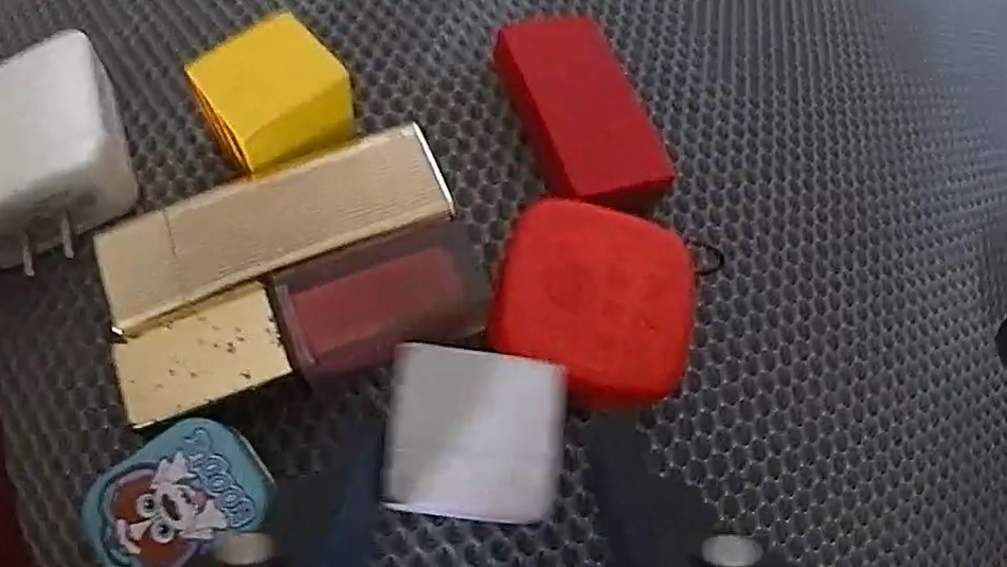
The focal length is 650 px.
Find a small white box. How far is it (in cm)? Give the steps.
Position in the image: (474, 428)
Edges: (385, 425), (562, 446)
Apparent size = sqrt((562 - 385)^2 + (446 - 425)^2) = 178 px
True size ≈ 3.1 cm
Depth = focal length * true size / apparent size = 650 * 3.1 / 178 = 11.3 cm
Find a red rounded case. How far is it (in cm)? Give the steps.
Position in the image: (589, 302)
Edges: (495, 284), (693, 330)
Apparent size = sqrt((693 - 495)^2 + (330 - 284)^2) = 203 px
True size ≈ 4.5 cm
Depth = focal length * true size / apparent size = 650 * 4.5 / 203 = 14.4 cm
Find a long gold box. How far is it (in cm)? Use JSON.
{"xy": [276, 224], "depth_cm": 13.7}
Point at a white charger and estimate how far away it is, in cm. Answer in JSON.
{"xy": [33, 146], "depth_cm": 12.4}
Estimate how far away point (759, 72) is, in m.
0.201
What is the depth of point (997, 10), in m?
0.264
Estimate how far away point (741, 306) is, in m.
0.164
